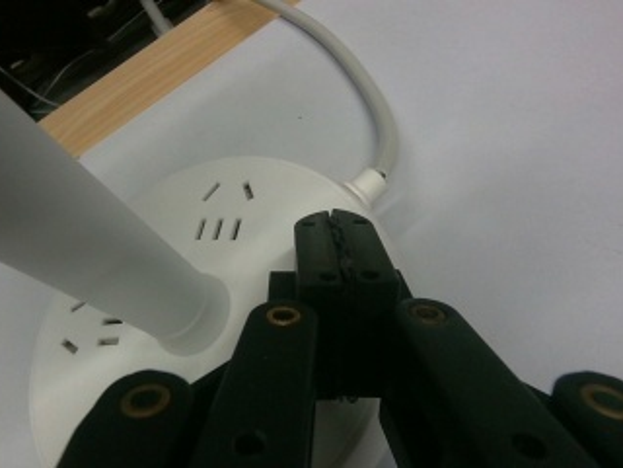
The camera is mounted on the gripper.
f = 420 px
[INFO] the point at x=102, y=291 depth from viewpoint (cm): 8.5
[INFO] distance between the point at x=102, y=291 and the point at x=20, y=194 (cm): 2.8
[INFO] the point at x=164, y=311 depth value (cm): 10.0
